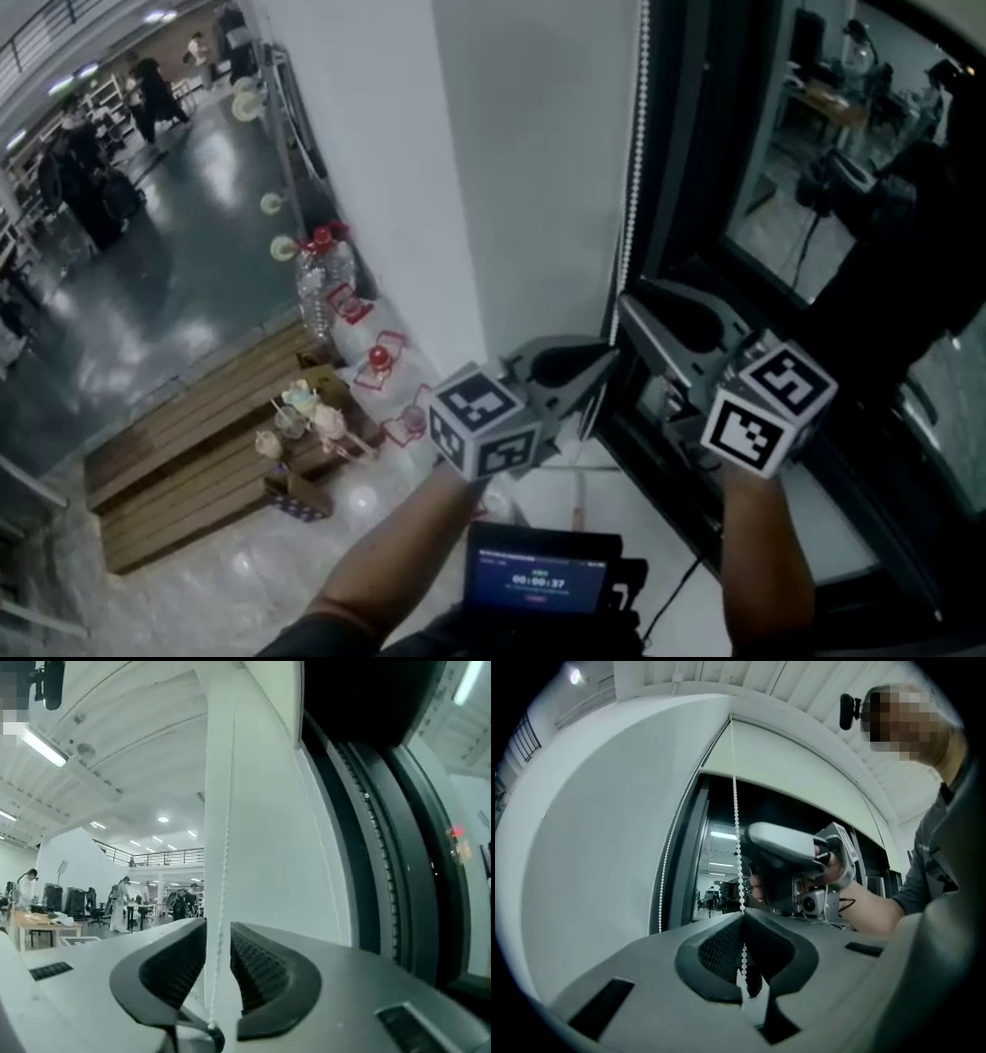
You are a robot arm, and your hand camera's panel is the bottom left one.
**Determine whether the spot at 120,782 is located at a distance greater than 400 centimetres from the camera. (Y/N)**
N

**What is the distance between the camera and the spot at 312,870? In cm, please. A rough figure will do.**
about 25 centimetres

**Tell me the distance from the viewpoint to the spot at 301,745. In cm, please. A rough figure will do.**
about 29 centimetres

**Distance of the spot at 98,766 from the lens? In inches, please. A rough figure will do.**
about 48 inches

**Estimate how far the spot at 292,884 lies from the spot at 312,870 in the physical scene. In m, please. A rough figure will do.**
about 0.04 metres

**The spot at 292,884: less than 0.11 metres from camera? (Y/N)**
N

